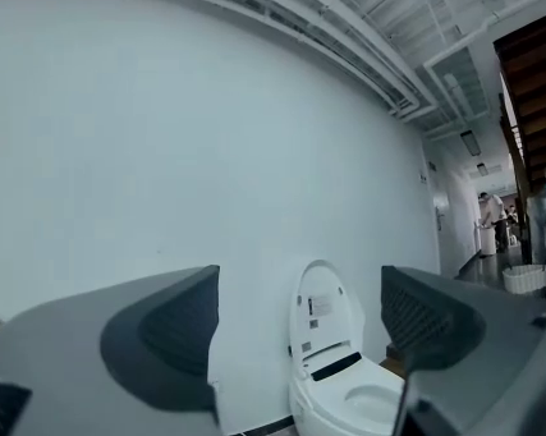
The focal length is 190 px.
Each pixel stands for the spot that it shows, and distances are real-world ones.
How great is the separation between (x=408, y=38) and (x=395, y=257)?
79.88 inches

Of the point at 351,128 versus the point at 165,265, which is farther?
the point at 351,128

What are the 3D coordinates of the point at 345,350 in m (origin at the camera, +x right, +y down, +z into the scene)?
(0.340, 0.692, 0.878)

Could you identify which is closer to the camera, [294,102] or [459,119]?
[294,102]

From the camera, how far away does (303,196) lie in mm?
1035

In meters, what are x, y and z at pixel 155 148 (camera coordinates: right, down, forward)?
(-0.489, -0.260, 0.709)

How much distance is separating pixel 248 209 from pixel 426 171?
2487 mm

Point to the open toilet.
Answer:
[338,400]

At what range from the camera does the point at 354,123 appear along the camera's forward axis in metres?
1.36

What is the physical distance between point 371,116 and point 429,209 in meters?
1.37

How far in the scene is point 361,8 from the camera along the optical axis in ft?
2.86

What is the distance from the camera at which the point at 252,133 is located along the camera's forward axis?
922 mm

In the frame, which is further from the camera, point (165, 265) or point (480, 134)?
point (480, 134)

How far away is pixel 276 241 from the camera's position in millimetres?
937

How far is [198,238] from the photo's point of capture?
2.548ft

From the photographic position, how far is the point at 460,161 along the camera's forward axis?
321.6cm

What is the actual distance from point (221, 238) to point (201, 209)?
147mm

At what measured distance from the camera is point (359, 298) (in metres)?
1.16
